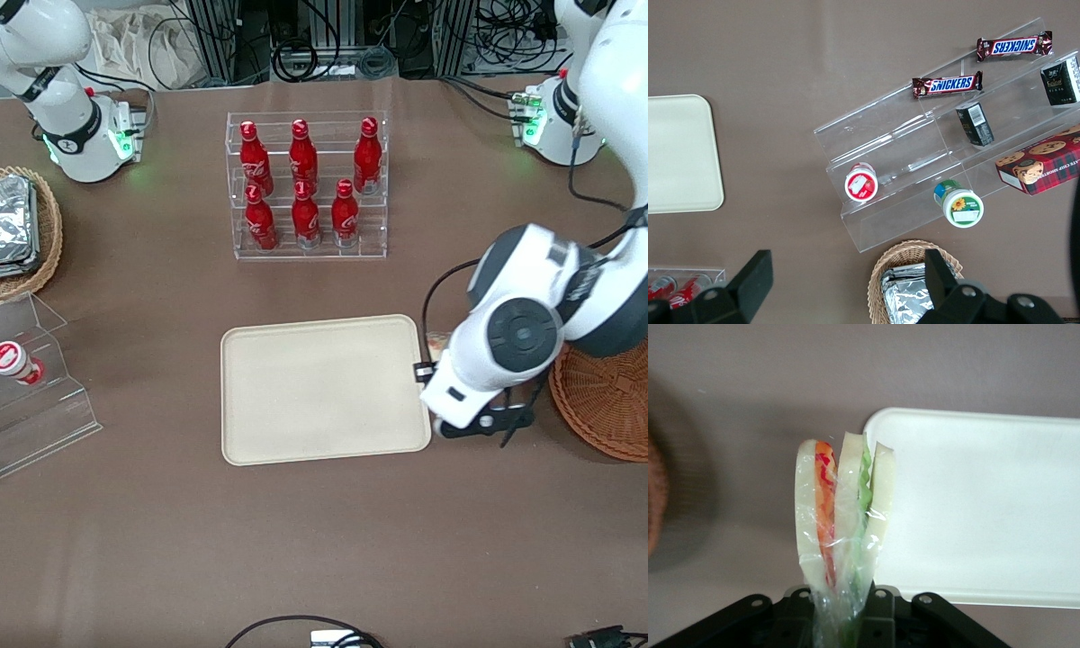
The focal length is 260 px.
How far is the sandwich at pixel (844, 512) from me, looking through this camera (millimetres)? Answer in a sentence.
The camera is separated from the sandwich at pixel (844, 512) by 119 mm.

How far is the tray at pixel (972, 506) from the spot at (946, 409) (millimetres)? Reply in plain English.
Straight-line distance, the tray at pixel (972, 506) to the spot at (946, 409): 127 mm.

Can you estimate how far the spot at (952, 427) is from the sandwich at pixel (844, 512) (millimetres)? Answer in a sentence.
The sandwich at pixel (844, 512) and the spot at (952, 427) sit about 228 mm from each other.

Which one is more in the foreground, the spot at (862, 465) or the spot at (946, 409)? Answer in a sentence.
Of the spot at (862, 465) and the spot at (946, 409), nearest the camera position is the spot at (862, 465).

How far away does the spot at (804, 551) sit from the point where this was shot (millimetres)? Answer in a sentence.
From where the picture was taken, the spot at (804, 551) is about 115 mm away.

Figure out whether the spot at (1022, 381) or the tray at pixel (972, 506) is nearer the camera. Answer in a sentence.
Out of the tray at pixel (972, 506) and the spot at (1022, 381), closest to the camera is the spot at (1022, 381).

